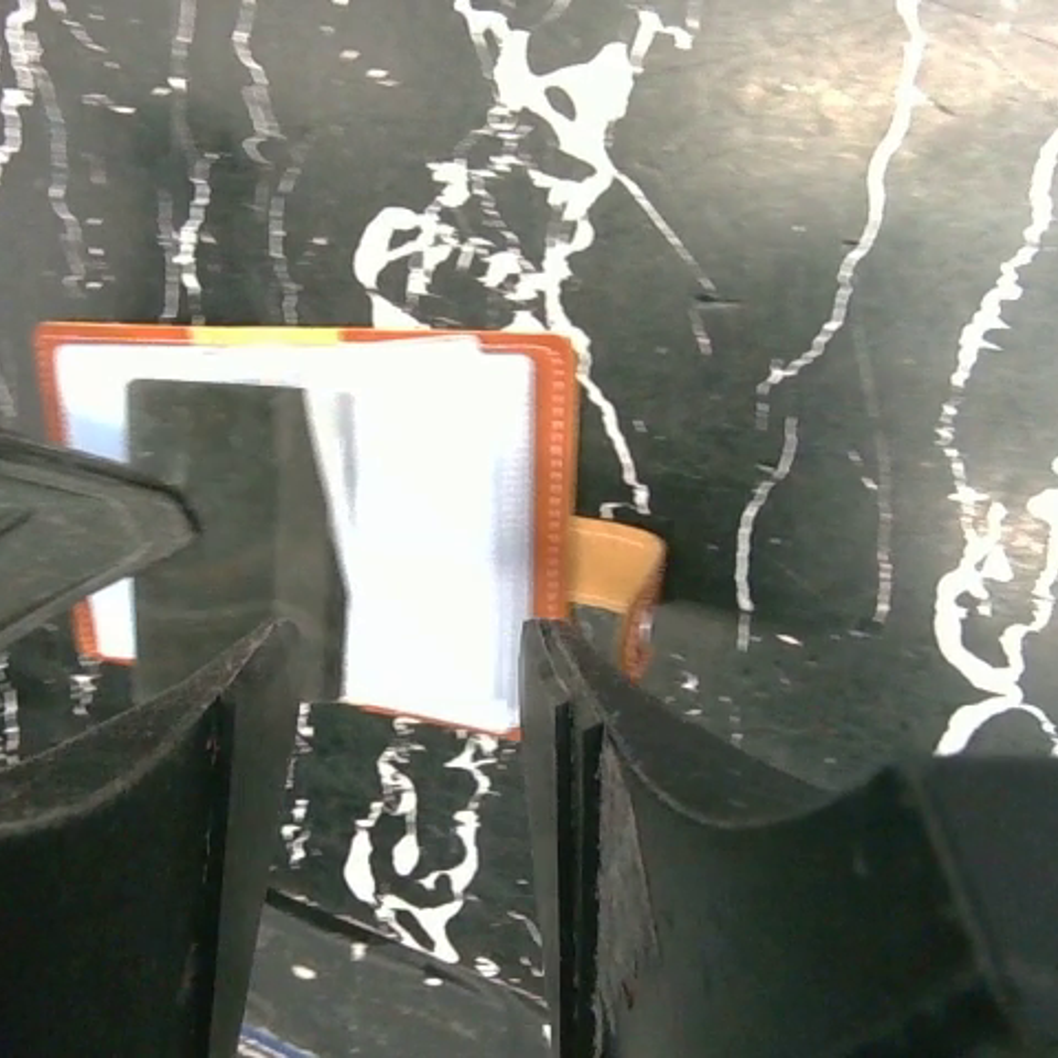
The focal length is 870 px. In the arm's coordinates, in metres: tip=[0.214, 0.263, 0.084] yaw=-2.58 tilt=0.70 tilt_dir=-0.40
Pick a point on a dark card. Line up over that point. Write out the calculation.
Dark card: pixel (230, 446)
Going straight down, the gripper lands at: (527, 537)
Offset right in the image ≈ -0.071 m
Offset up in the image ≈ 0.018 m
Image right, in the arm's axes = (cos(yaw), sin(yaw)) = (cos(-2.58), sin(-2.58)) = (-0.846, -0.533)
Image up, in the arm's axes = (-sin(yaw), cos(yaw)) = (0.533, -0.846)
Move = offset right * image right + offset up * image up = -0.071 * (-0.846, -0.533) + 0.018 * (0.533, -0.846) = (0.070, 0.023) m
Goal = tip + move = (0.214, 0.263) + (0.070, 0.023) = (0.284, 0.286) m
Length of the move = sqrt(0.070^2 + 0.023^2) = 0.074 m
Lined up before moving (within 0.02 m)? 0.074 >= 0.02, so no
